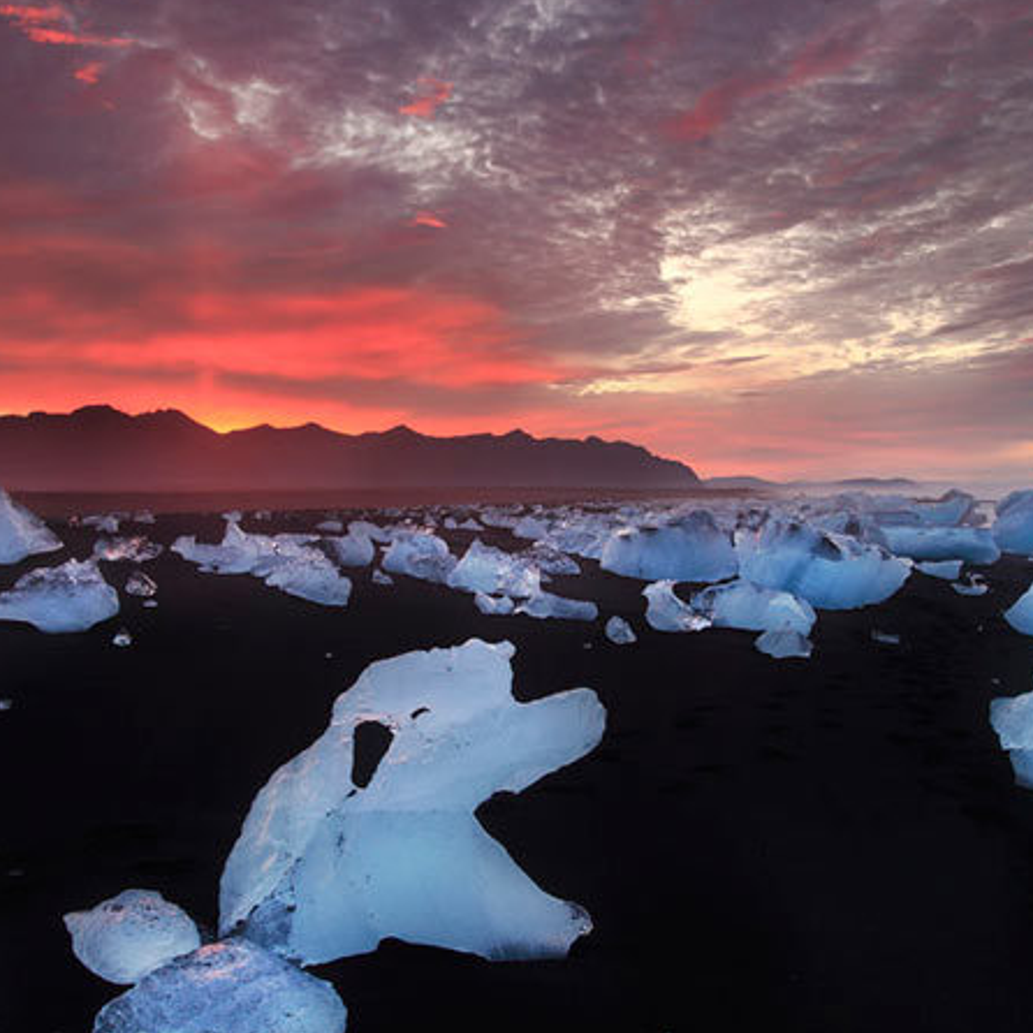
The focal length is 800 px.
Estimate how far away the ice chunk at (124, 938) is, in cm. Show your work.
Opposite edges: (76, 959), (188, 914)
Physical span: about 28.1 cm
Apparent span = sqrt((188 - 76)^2 + (959 - 914)^2) = 121 px
Distance = focal length * physical span / apparent span = 800 * 28.1 / 121 = 185.8 cm
